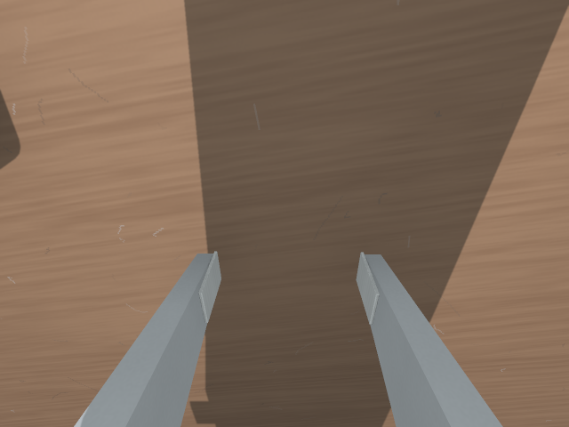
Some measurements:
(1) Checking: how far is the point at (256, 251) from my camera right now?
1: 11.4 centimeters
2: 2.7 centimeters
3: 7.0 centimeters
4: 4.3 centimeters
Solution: 1
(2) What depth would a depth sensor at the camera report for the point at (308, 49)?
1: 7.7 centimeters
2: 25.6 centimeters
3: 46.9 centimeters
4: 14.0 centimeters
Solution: 1
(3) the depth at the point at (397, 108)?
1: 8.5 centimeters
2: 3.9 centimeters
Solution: 1
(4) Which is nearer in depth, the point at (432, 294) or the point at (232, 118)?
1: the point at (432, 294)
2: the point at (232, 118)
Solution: 2
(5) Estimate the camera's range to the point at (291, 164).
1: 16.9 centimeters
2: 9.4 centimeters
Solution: 2
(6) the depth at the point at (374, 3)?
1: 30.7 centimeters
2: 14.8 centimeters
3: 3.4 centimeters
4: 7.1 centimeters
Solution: 4
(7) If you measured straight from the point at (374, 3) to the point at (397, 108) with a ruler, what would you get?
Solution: 2.8 centimeters.
